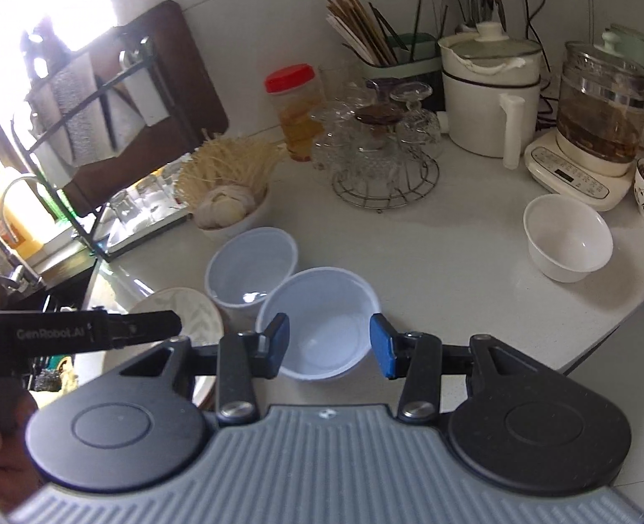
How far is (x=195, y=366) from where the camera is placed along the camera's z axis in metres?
0.09

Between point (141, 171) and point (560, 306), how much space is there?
69.5 cm

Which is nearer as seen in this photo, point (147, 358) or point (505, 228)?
point (147, 358)

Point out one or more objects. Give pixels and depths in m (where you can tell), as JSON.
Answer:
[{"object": "small white bowl", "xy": [567, 235], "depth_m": 0.299}, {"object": "white cooker", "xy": [488, 97], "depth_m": 0.350}, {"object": "sink", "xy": [36, 289]}, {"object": "glass kettle", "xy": [599, 117]}]

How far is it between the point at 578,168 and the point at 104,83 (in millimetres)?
733

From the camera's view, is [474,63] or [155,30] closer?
[474,63]

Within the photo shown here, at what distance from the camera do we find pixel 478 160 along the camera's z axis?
438mm

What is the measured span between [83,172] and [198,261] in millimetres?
331

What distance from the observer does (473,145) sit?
0.44 m

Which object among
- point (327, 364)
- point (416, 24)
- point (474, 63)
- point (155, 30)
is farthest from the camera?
point (416, 24)

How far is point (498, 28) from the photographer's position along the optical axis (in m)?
0.31

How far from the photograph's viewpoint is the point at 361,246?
38.7 centimetres

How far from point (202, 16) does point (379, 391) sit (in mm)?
636

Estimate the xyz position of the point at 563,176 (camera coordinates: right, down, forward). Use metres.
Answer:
(0.339, -0.114, 0.321)

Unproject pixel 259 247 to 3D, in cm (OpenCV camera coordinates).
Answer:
(-8.1, -1.9, 39.4)

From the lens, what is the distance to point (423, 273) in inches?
13.25

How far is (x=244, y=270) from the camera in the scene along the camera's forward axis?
15.61 inches

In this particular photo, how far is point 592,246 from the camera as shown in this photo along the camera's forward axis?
261 mm
